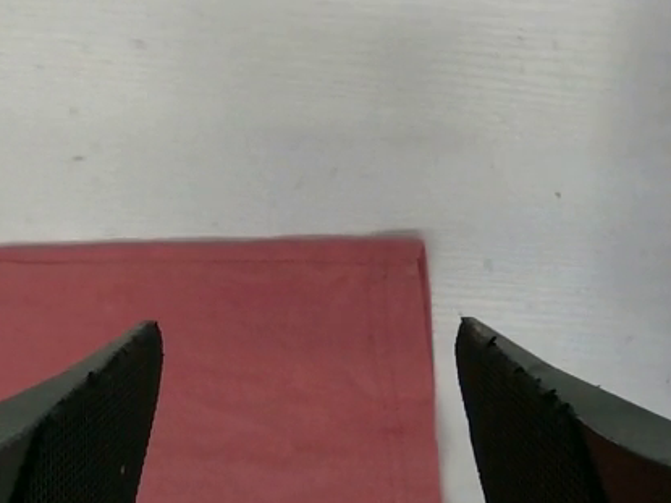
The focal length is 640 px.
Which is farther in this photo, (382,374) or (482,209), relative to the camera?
(382,374)

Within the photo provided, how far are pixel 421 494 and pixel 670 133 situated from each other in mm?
187

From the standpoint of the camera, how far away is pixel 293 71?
251 mm

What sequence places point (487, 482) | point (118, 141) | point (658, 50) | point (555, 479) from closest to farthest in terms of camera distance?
point (555, 479), point (487, 482), point (658, 50), point (118, 141)

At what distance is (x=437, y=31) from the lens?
9.56 inches

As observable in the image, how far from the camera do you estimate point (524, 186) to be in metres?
0.257

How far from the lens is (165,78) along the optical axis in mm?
256

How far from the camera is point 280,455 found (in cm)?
29.7

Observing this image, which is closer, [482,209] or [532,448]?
[532,448]

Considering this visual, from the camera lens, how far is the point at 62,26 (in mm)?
253

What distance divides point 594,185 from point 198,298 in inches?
6.76

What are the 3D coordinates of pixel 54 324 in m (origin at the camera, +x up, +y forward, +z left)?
(-0.033, 0.288, 0.129)

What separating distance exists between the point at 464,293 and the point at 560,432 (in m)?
0.182

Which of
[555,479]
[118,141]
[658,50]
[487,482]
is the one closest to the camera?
[555,479]

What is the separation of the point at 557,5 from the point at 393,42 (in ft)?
0.202

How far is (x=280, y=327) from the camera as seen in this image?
28.0 centimetres

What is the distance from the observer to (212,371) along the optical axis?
0.946ft

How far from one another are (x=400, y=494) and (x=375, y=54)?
0.196 metres

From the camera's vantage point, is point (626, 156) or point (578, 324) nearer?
point (626, 156)

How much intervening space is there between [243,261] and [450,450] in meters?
0.128

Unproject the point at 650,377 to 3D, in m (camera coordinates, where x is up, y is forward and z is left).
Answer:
(-0.054, 0.275, -0.135)

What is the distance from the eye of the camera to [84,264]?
279mm

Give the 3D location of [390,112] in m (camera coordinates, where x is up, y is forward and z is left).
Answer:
(0.055, 0.253, -0.022)
